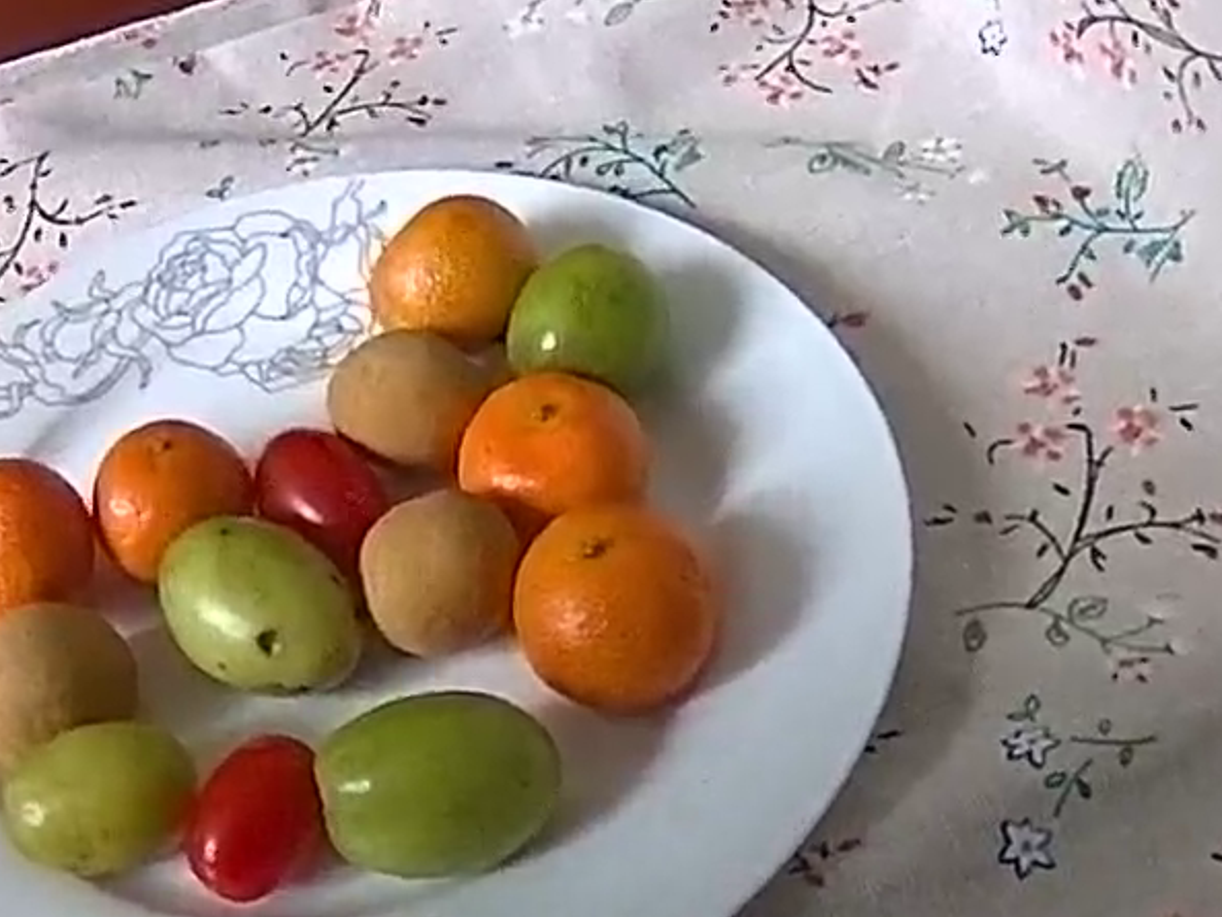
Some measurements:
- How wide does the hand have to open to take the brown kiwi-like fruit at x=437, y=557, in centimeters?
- Roughly 2.7 cm.
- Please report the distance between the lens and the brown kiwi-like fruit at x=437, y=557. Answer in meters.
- Around 0.247 m.
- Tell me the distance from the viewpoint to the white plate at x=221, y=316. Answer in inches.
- It's 12.2 in away.
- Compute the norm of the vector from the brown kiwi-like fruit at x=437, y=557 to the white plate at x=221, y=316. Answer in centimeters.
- Somewhere around 10.3 cm.
